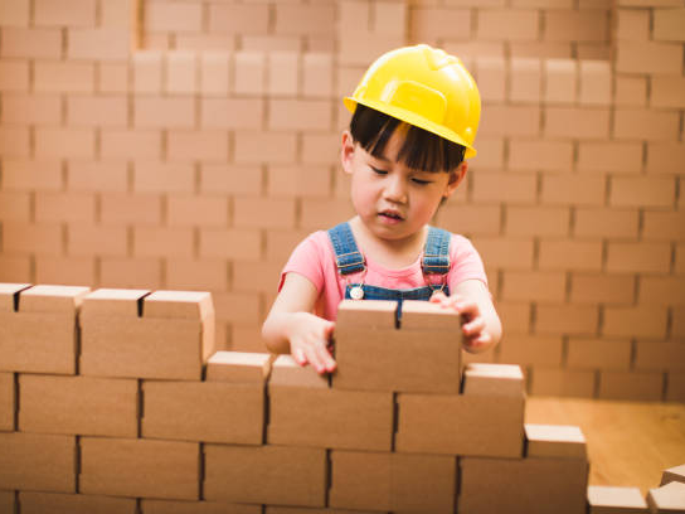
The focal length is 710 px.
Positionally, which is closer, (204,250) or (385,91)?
(385,91)

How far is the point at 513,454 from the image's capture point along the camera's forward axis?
1275 mm

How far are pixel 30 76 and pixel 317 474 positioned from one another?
2603 millimetres

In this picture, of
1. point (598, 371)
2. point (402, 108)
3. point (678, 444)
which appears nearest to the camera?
point (402, 108)

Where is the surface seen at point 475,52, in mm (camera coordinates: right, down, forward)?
(608, -937, 3257)

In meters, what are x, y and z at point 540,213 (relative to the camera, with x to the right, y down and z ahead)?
(0.89, -0.19, 3.19)

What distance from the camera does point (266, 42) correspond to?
11.0 feet

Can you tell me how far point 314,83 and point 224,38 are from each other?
549 millimetres

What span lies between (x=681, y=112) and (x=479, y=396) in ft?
7.91

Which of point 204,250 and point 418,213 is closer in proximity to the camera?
point 418,213

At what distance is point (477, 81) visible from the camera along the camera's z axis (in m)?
3.11

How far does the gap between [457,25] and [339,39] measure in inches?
22.4

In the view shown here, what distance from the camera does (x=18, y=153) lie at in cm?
322

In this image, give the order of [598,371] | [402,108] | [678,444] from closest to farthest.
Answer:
[402,108] → [678,444] → [598,371]

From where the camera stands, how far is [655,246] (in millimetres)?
3211

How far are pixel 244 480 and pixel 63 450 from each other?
0.35m

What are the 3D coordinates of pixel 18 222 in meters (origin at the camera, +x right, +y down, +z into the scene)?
(-1.50, -0.16, 3.26)

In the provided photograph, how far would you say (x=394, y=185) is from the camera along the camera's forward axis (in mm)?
1518

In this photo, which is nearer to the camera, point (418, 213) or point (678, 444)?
point (418, 213)

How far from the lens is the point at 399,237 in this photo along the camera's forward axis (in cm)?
165

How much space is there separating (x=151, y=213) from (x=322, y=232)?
169 cm

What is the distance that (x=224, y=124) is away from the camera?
3175 millimetres

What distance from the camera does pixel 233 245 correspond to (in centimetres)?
325
